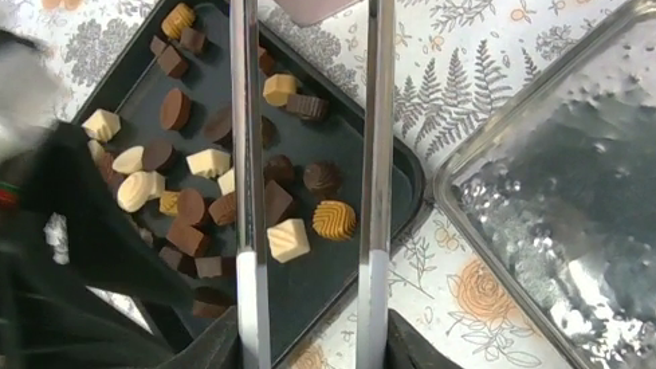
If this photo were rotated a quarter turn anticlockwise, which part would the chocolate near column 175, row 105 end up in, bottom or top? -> bottom
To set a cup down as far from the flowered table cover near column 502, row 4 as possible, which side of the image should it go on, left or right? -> left
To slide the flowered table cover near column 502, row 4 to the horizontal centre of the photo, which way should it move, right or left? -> left
